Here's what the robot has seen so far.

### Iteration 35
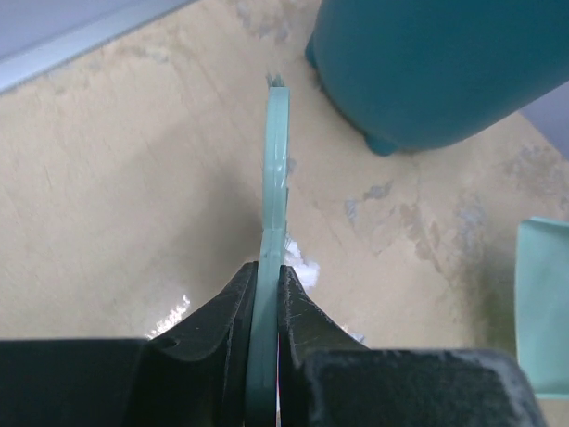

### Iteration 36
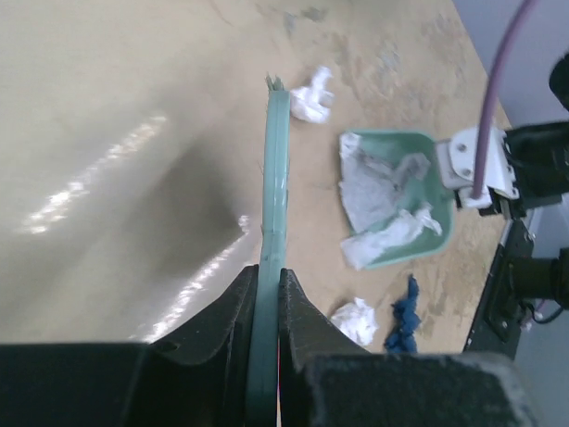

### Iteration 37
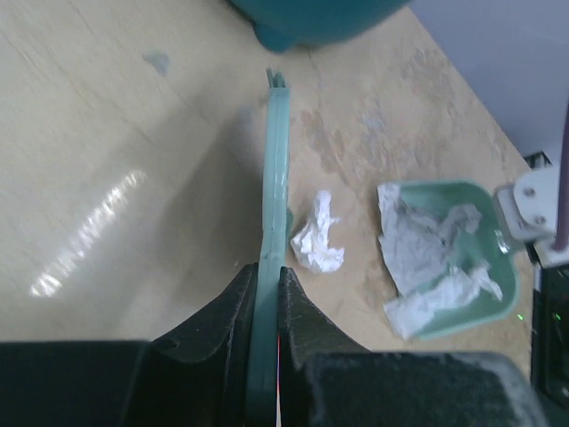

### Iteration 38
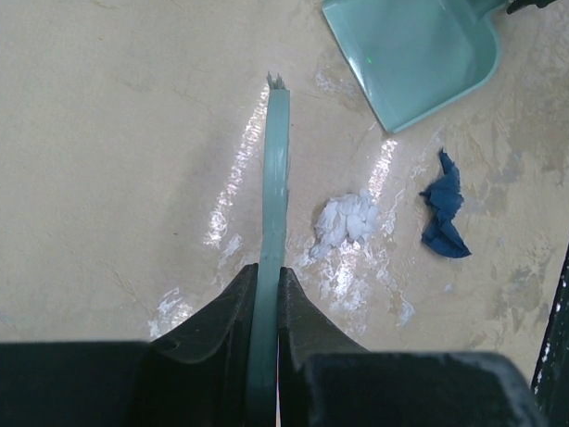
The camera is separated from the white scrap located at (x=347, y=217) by 0.308 m.
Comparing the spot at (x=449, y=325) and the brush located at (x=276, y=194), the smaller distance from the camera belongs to the brush located at (x=276, y=194).
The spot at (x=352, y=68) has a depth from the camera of 0.343 m.
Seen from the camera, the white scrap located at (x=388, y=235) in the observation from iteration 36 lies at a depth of 0.394 m.
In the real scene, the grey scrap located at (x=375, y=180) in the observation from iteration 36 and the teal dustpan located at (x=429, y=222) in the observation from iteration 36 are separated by 0.084 m, point to point.
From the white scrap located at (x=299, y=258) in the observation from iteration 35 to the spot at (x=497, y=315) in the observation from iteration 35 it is 0.215 m.
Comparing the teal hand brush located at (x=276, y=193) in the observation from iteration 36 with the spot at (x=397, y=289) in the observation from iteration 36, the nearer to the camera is the teal hand brush located at (x=276, y=193) in the observation from iteration 36.
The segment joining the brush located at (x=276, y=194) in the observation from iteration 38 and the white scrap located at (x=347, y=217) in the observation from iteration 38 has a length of 0.167 m.
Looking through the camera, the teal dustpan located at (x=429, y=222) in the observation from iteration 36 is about 0.415 m away.
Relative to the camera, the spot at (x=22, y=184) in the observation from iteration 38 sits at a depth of 0.305 m.
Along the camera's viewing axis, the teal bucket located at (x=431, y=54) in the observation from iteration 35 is 0.252 m out.
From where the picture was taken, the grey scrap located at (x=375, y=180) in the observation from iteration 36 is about 0.397 m away.
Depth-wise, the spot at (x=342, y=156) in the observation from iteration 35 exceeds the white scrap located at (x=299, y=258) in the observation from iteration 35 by 0.055 m.
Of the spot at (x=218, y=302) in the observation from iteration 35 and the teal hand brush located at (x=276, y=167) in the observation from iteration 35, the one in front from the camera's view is the spot at (x=218, y=302) in the observation from iteration 35.
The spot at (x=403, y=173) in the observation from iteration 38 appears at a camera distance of 0.340 m.
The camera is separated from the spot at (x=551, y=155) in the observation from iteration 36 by 0.292 m.
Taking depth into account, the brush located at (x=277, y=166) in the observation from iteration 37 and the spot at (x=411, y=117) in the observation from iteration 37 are 0.311 m apart.
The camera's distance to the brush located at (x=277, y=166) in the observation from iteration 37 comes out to 0.151 m.
